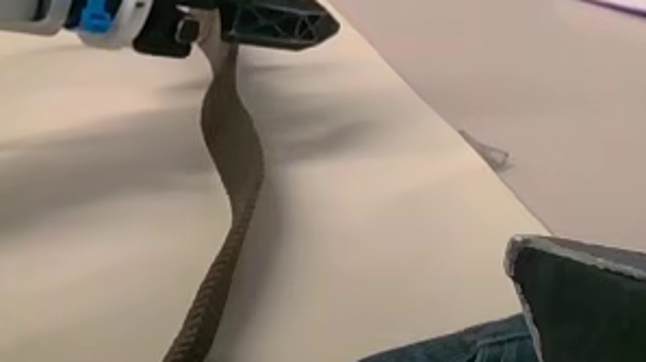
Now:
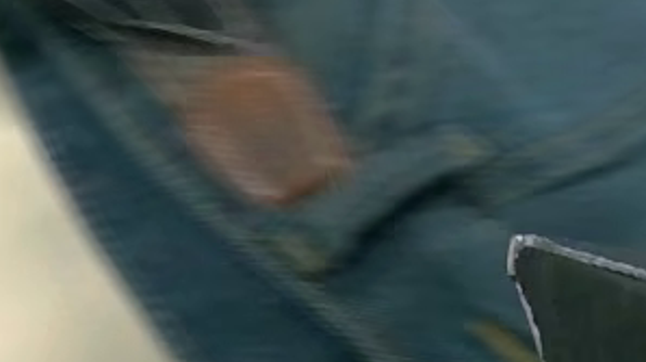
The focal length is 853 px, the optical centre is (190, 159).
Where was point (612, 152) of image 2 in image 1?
out of view
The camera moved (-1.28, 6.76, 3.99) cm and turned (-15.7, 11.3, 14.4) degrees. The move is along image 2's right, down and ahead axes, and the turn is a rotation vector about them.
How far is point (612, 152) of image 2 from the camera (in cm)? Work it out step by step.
Match in image 1: out of view, so can't triangulate
Depth by eye ≈ 19.0 cm
